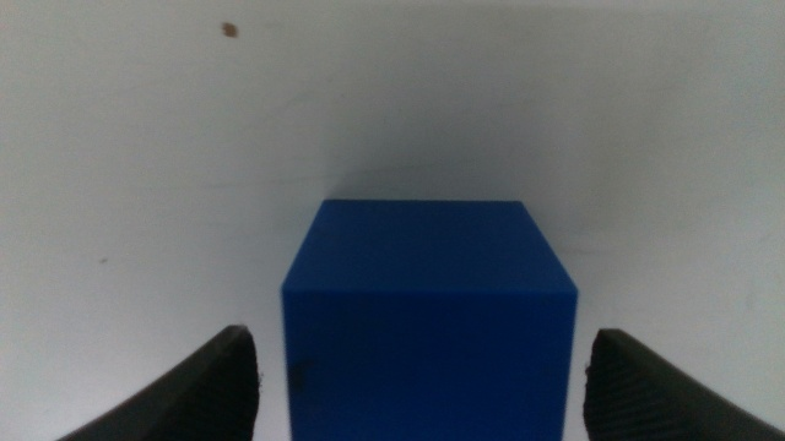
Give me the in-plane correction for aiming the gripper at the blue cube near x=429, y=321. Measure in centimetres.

0.1 cm right / 1.6 cm up

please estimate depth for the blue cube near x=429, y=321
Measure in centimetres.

10.5 cm

